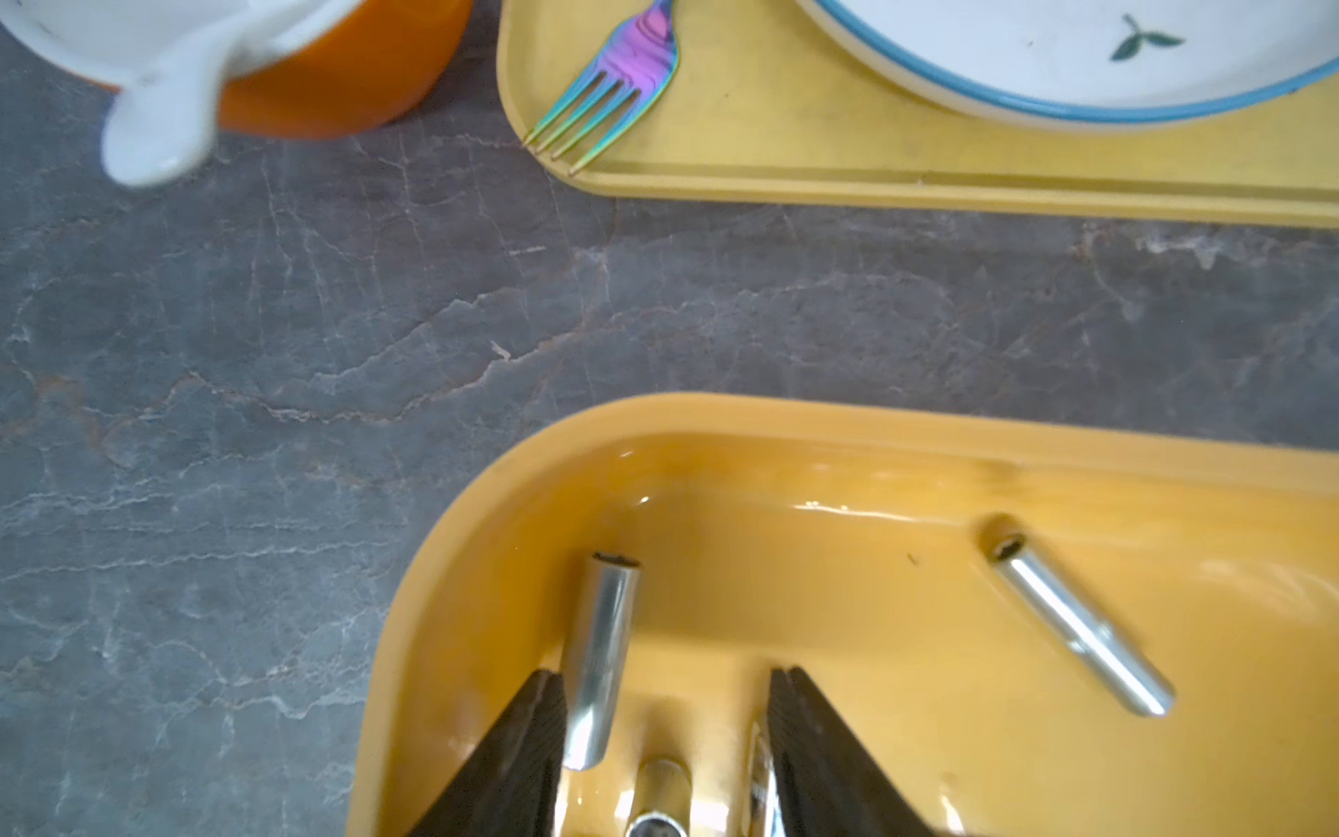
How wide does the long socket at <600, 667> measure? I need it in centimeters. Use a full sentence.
The width across the long socket at <600, 667> works out to 1.6 centimeters.

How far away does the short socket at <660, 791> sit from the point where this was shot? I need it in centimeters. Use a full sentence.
The distance between the lens and the short socket at <660, 791> is 11.8 centimeters.

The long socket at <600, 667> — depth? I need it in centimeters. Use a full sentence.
The range from the camera to the long socket at <600, 667> is 11.8 centimeters.

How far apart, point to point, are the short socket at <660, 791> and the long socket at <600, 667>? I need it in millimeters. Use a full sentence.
Measured point to point, the short socket at <660, 791> and the long socket at <600, 667> are 33 millimeters apart.

